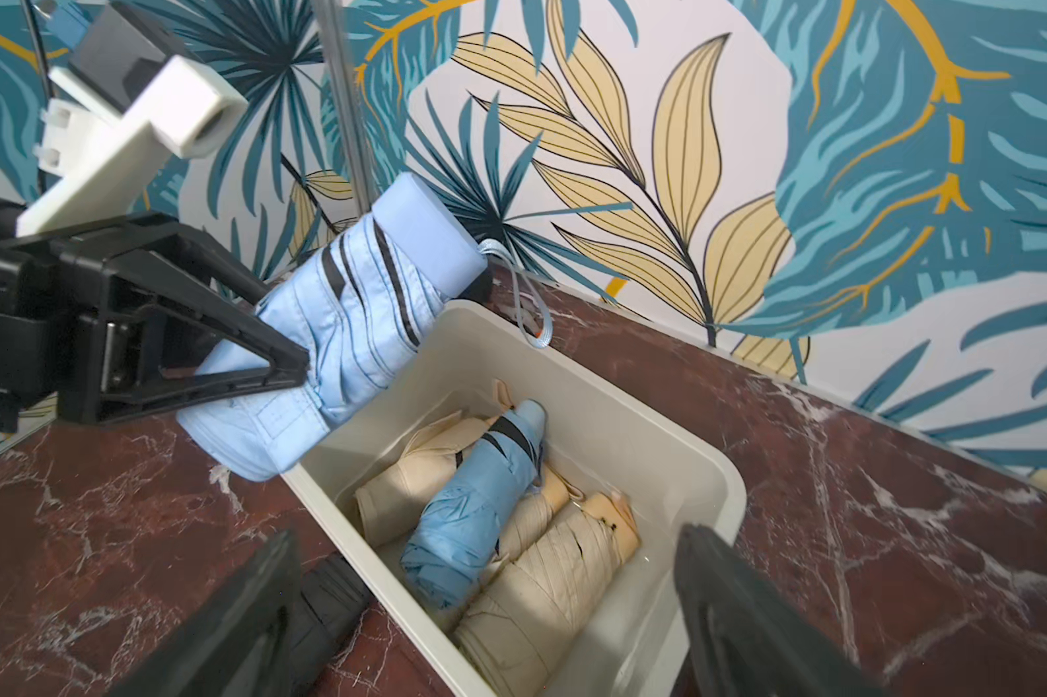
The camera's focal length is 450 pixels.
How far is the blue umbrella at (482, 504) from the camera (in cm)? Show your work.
Physical size ≈ 5.7 cm
Edges: (446, 483), (508, 520)
Apparent size = sqrt((508 - 446)^2 + (520 - 483)^2) = 72 px
Depth = focal length * physical size / apparent size = 450 * 5.7 / 72 = 35.6 cm
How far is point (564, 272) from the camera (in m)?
0.712
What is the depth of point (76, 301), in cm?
16.4
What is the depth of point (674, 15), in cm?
46.8
